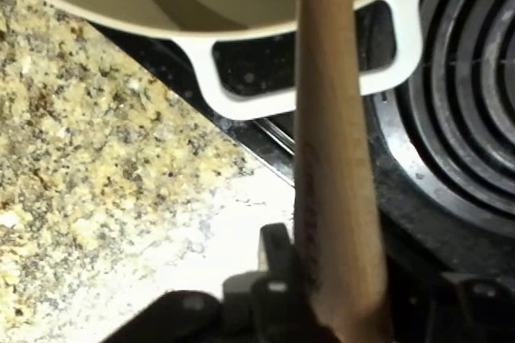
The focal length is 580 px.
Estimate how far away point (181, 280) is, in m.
0.489
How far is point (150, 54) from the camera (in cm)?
32.5
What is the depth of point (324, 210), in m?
0.144
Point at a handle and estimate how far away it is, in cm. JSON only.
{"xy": [335, 161], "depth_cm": 14.6}
